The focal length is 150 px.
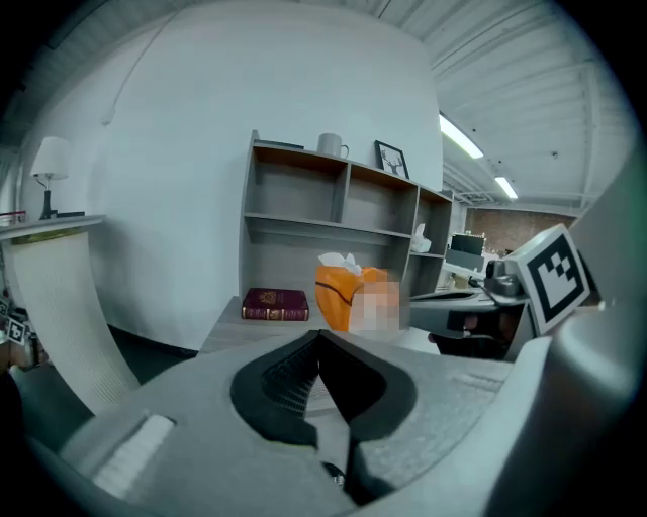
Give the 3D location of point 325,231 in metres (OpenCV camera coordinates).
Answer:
(0.008, -0.101, 0.603)

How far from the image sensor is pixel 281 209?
554mm

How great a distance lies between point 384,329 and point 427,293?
747 mm

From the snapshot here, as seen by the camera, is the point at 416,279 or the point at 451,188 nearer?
the point at 416,279

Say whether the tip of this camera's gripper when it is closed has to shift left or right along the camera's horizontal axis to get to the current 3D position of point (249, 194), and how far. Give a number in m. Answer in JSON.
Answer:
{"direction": "left", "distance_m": 0.239}

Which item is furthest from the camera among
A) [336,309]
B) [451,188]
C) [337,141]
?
[451,188]

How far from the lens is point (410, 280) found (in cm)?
77.1

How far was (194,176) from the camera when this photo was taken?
0.44 m

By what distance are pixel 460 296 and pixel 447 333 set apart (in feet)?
0.20

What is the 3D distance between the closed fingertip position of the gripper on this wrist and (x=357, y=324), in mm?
54

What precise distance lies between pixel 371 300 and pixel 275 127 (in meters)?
0.68

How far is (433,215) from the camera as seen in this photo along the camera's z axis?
0.69m

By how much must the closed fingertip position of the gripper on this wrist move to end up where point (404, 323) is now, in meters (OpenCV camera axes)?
(0.081, 0.020, 0.037)

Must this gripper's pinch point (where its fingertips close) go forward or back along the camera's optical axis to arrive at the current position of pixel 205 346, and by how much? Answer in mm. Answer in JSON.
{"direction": "forward", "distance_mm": 192}

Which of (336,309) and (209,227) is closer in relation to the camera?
(336,309)

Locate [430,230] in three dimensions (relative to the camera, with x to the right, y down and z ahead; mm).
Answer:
(573, -141, 713)

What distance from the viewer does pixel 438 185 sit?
0.70 metres

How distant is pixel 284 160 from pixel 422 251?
660mm

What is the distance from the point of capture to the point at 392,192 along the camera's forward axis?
63.8cm

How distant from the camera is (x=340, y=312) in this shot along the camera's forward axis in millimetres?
160

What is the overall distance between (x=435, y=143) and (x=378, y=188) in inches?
21.54

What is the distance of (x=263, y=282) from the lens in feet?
1.94

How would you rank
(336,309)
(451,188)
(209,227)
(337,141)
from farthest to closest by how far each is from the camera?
(451,188) > (209,227) > (337,141) > (336,309)

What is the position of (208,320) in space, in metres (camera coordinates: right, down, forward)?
(-0.510, 0.286, 0.560)

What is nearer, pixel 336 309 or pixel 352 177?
pixel 336 309

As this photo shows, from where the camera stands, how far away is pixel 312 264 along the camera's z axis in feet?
2.05

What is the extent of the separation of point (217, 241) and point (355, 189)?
588 millimetres
